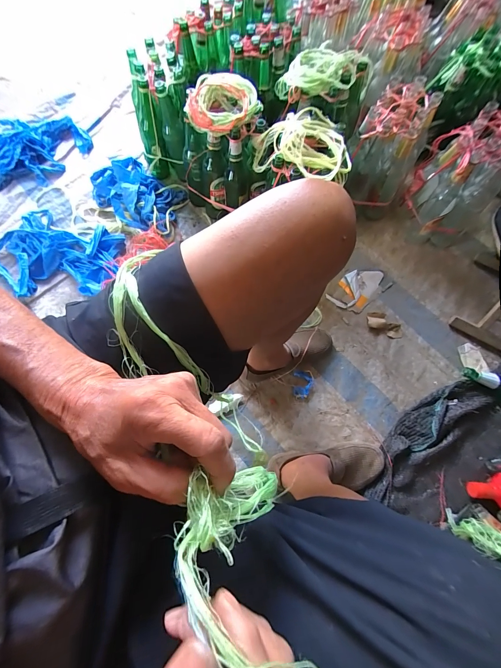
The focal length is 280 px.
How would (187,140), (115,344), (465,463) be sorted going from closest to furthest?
1. (115,344)
2. (465,463)
3. (187,140)

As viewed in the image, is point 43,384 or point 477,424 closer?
point 43,384

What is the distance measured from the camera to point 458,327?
2.809ft

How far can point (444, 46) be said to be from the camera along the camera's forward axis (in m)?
1.115

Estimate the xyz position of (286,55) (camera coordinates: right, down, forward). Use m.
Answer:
(0.110, -0.864, 0.920)

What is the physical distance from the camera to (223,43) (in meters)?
1.050

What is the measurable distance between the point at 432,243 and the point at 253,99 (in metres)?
0.707

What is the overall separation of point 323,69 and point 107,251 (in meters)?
0.790

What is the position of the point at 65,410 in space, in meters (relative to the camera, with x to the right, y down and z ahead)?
(-0.139, 0.058, 0.203)

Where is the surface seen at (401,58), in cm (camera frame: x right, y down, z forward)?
(48.4, -88.7, 96.7)

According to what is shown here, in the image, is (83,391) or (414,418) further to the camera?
(414,418)

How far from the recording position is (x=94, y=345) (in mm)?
298

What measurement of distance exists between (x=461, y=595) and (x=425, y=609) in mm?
28

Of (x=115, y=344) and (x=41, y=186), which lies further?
(x=41, y=186)

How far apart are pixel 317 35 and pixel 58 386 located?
144.6cm

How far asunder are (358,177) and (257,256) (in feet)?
2.616

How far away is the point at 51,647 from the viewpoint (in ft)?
0.640

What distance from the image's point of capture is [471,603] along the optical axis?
7.13 inches

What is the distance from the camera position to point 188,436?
0.544ft

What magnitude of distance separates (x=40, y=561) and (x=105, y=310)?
0.220 meters

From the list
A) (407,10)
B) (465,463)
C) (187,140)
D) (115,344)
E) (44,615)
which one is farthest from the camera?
(407,10)

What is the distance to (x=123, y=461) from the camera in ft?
0.591

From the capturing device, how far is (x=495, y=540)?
0.241 m
